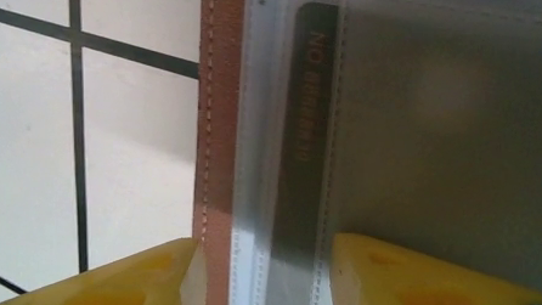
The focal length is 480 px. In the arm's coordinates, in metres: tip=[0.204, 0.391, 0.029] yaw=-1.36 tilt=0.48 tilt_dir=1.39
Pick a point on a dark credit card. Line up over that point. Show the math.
Dark credit card: pixel (310, 191)
Spot straight below the gripper: (281, 245)
Offset right in the picture ≈ 0.007 m
Offset up in the picture ≈ 0.015 m
Picture right, in the arm's axes = (cos(yaw), sin(yaw)) = (cos(-1.36), sin(-1.36)) = (0.209, -0.978)
Picture up, in the arm's axes = (-sin(yaw), cos(yaw)) = (0.978, 0.209)
Move = offset right × picture right + offset up × picture up = 0.007 × (0.209, -0.978) + 0.015 × (0.978, 0.209) = (0.016, -0.004) m
Goal = tip + move = (0.204, 0.391) + (0.016, -0.004) = (0.220, 0.387) m
Length of the move = √(0.016² + (-0.004)²) = 0.016 m
Already lined up (within 0.02 m)? 0.016 < 0.02, so yes
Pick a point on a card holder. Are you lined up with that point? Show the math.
Card holder: pixel (214, 153)
Spot straight below the gripper: (281, 245)
Offset right in the picture ≈ -0.017 m
Offset up in the picture ≈ 0.016 m
Picture right, in the arm's axes = (cos(yaw), sin(yaw)) = (cos(-1.36), sin(-1.36)) = (0.209, -0.978)
Picture up, in the arm's axes = (-sin(yaw), cos(yaw)) = (0.978, 0.209)
Move = offset right × picture right + offset up × picture up = -0.017 × (0.209, -0.978) + 0.016 × (0.978, 0.209) = (0.012, 0.020) m
Goal = tip + move = (0.204, 0.391) + (0.012, 0.020) = (0.216, 0.411) m
Length of the move = √(0.012² + 0.020²) = 0.023 m
Lined up (within 0.02 m)? 0.023 ≥ 0.02, so no
